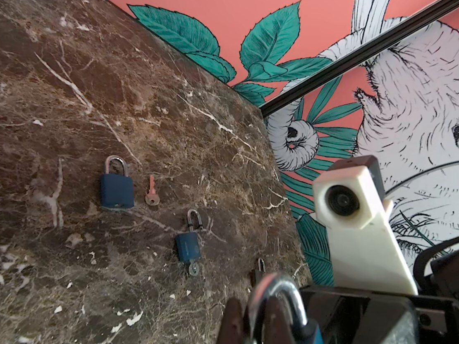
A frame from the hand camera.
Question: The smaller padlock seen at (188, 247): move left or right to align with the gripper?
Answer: Right.

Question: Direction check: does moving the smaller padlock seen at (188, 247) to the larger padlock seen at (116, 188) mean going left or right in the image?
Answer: Left.

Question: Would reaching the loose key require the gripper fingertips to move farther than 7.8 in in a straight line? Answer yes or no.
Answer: Yes.

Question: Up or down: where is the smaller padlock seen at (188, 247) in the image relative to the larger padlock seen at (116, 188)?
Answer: Down.

